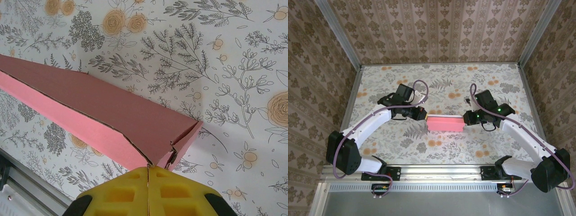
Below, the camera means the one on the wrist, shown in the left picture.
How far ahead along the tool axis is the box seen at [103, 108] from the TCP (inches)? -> 3 inches
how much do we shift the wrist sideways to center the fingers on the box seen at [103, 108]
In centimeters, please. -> left: 4 centimeters
